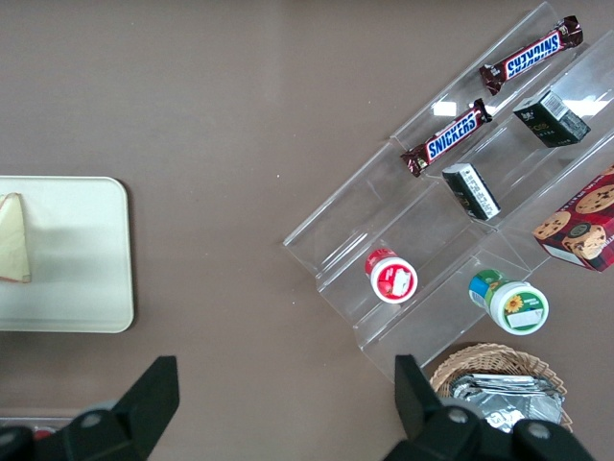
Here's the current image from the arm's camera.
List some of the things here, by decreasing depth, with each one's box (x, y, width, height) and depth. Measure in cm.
1. wicker basket: [431, 344, 141, 88], 61.4 cm
2. clear plastic organizer: [284, 4, 330, 374], 59.6 cm
3. chocolate bar: [401, 99, 91, 78], 51.3 cm
4. chocolate bar: [442, 163, 59, 58], 44.0 cm
5. white red round container: [365, 248, 52, 55], 40.6 cm
6. white green round container: [469, 269, 80, 66], 37.8 cm

